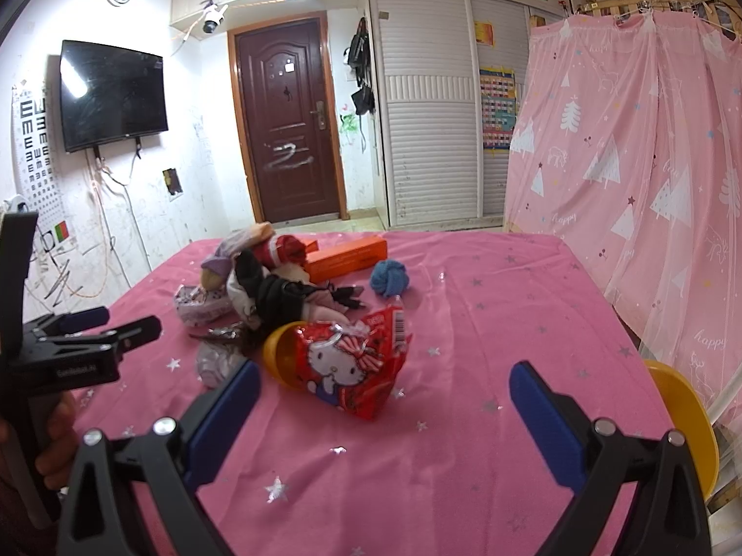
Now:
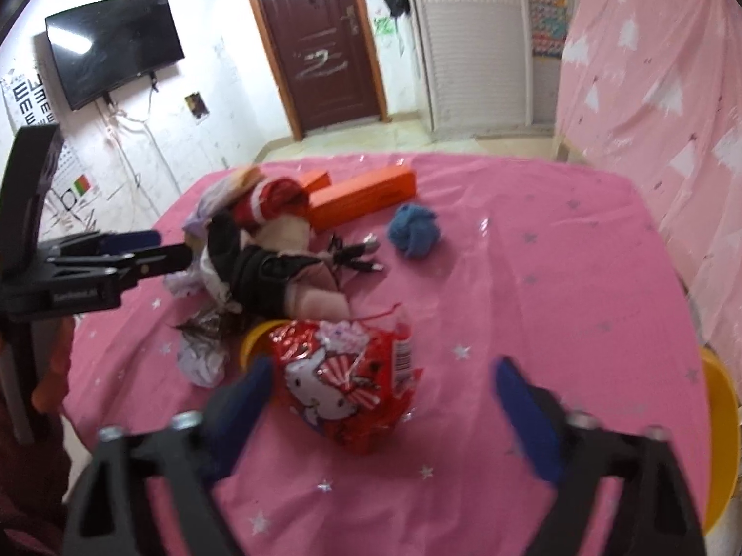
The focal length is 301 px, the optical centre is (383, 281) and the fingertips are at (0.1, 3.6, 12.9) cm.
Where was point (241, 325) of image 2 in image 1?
[257, 336]
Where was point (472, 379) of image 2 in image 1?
[444, 366]
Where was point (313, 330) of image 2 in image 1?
[327, 326]
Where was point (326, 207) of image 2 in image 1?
[319, 264]
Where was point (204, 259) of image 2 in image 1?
[231, 282]
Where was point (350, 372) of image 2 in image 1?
[360, 346]
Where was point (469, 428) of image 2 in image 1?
[448, 395]
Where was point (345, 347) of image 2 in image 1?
[354, 332]
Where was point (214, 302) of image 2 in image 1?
[237, 317]
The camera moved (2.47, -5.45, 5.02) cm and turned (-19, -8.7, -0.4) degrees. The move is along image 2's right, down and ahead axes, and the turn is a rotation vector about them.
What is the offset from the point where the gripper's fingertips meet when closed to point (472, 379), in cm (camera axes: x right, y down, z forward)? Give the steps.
Same point in image 1: (444, 366)
Lens distortion: small
Corrected for the turn = (444, 366) rotated by (19, 8.7, 0.4) degrees = (490, 266)
Shift in y = 266 - 379 = -113 px
Pixels from centre = 266 - 281 = -15 px
Depth = (focal length * move down - pixels from centre * move ahead) / shift = (301 * (-5.45) - (-15) * 5.02) / (-113) = (-1640.45 - (-75.3)) / (-113) = -1565.15 / (-113) = 13.9 cm
Right of the camera ~ 4.4 cm
Down from the camera ~ 4.8 cm
Offset = (right, down, depth) - fingertips = (4.4, 4.8, 13.9) - (0.1, 3.6, 12.9) = (4.3, 1.2, 1.0) cm
Between the fingers? maybe
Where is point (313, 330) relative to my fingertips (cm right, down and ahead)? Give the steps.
Same point in image 1: (327, 326)
Lens distortion: small
Corrected for the turn = (327, 326) rotated by (19, 8.7, 0.4) degrees = (374, 225)
Shift in y = 225 - 330 = -105 px
Pixels from centre = 225 - 281 = -56 px
Depth = (focal length * move down - pixels from centre * move ahead) / shift = (301 * (-5.45) - (-56) * 5.02) / (-105) = (-1640.45 - (-281.12)) / (-105) = -1359.33 / (-105) = 12.9 cm
Right of the camera = (x - centre x) * depth / focal length = (313 - 383) * 12.9 / 301 = -3.0 cm
Down from the camera = (y - centre y) * depth / focal length = (330 - 281) * 12.9 / 301 = 2.1 cm
Offset = (right, down, depth) - fingertips = (-3.0, 2.1, 12.9) - (0.1, 3.6, 12.9) = (-3.1, -1.5, 0.0) cm
Between the fingers? maybe
